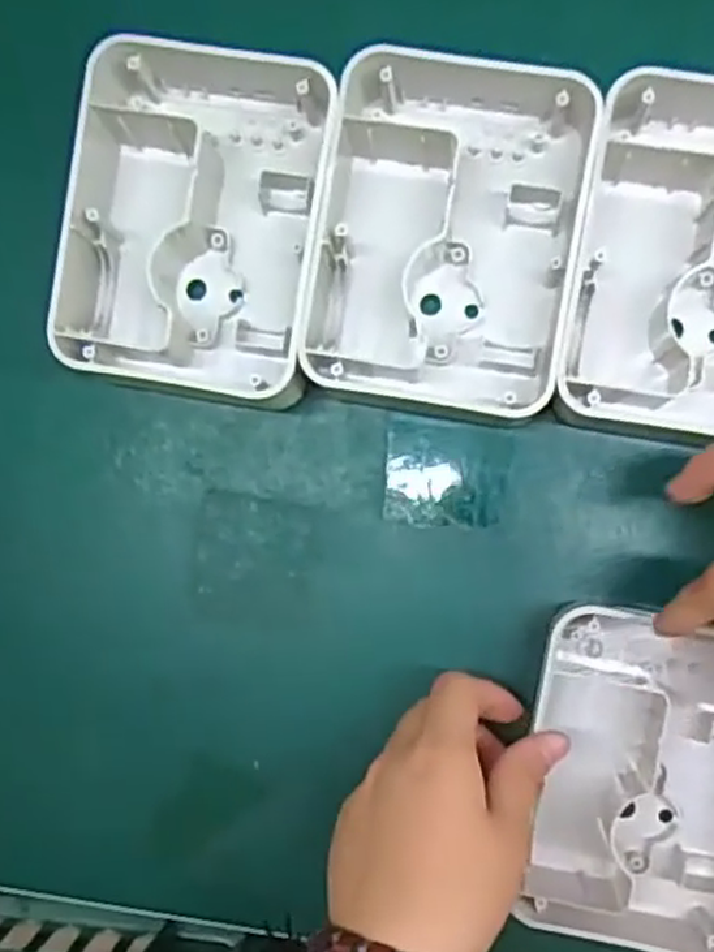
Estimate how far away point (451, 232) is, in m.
0.366
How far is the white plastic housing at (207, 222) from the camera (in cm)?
39.6
